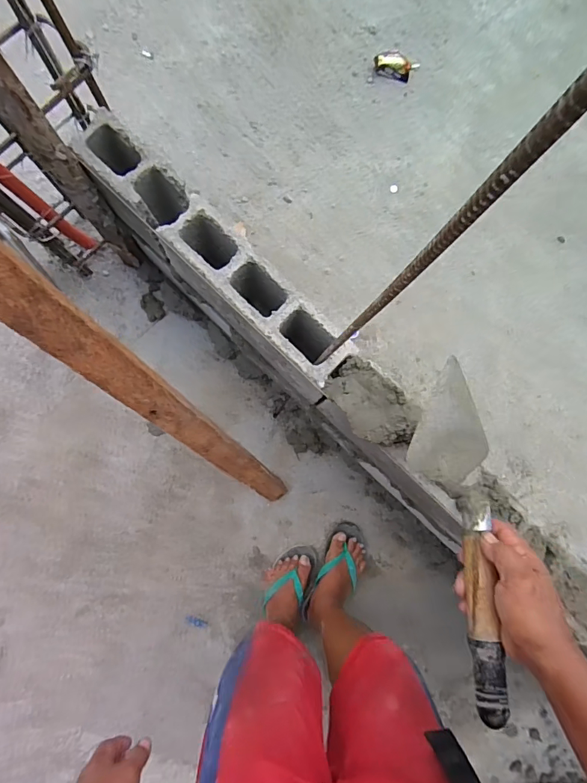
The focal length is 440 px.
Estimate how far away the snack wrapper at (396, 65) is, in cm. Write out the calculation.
Edges: (375, 55), (416, 69)
True size ≈ 12.5 cm
Size in the image = √((416 − 375)² + (69 − 55)²) = 43 px
Distance from the camera = focal length × true size / size in the image = 440 × 12.5 / 43 = 127.9 cm
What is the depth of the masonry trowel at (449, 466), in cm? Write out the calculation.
Edges: (454, 357), (483, 723)
True size ≈ 39.6 cm
Size in the image = √((483 − 454)² + (723 − 357)²) = 367 px
Distance from the camera = focal length × true size / size in the image = 440 × 39.6 / 367 = 47.5 cm
